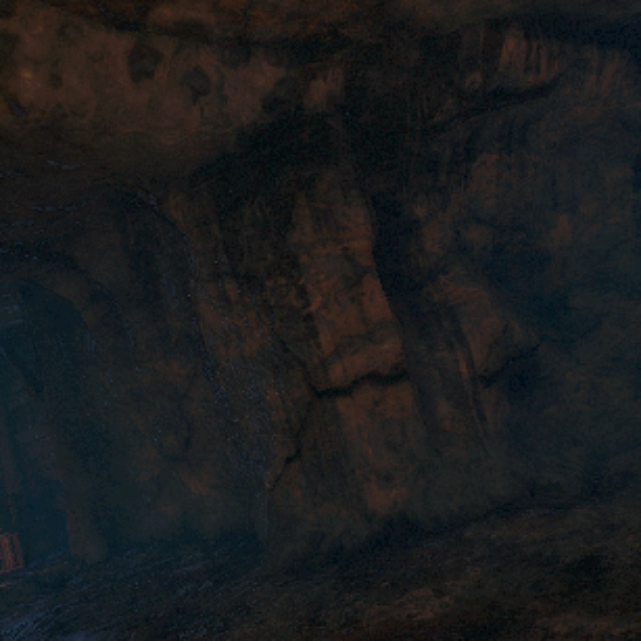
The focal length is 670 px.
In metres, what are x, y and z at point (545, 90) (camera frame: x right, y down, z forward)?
(2.81, -2.83, 8.14)

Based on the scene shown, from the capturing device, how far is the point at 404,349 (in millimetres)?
7447

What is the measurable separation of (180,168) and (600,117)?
586 centimetres

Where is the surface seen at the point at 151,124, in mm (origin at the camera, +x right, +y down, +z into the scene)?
(-1562, -1836, 6409)

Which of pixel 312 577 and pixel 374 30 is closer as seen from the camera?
pixel 312 577

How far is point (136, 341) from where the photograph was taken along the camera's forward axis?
31.0 feet

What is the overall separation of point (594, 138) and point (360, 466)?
6.13 m

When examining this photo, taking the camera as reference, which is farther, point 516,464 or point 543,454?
point 543,454

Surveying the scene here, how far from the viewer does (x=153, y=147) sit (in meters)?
6.72

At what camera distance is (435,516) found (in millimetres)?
6696

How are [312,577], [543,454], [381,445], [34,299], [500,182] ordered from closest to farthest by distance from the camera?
[312,577]
[381,445]
[543,454]
[500,182]
[34,299]

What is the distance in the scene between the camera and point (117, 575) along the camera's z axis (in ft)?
29.0

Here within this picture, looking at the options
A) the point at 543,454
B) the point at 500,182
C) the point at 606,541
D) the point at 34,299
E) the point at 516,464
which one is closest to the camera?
the point at 606,541

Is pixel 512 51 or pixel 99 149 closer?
pixel 99 149

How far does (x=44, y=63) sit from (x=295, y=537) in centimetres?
489

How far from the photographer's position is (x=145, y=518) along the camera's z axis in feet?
36.1

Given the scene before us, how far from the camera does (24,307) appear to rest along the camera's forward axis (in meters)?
11.4

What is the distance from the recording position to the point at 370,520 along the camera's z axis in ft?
22.1

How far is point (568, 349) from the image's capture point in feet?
29.3

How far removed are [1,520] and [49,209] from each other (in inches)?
265

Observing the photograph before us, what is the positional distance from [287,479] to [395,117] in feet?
13.7

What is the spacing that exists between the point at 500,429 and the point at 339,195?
3.47 meters

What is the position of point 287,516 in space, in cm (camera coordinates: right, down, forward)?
(-32, 203, 691)
